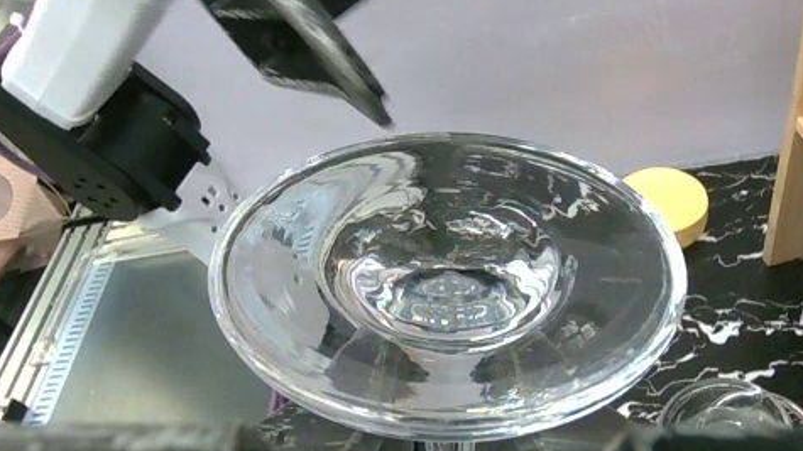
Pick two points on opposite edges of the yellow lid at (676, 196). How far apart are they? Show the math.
True size ≈ 9.7 cm
Opposite edges: (650, 167), (704, 228)
Apparent size = √((704 − 650)² + (228 − 167)²) = 81 px
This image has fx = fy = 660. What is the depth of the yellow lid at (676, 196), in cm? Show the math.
Depth = focal length × true size ÷ apparent size = 660 × 9.7 ÷ 81 = 79.0 cm
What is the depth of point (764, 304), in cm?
69.0
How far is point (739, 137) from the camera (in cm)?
83.6
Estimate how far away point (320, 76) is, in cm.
17.1
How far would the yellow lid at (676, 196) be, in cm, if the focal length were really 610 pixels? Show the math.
Depth = focal length × true size ÷ apparent size = 610 × 9.7 ÷ 81 = 73.0 cm
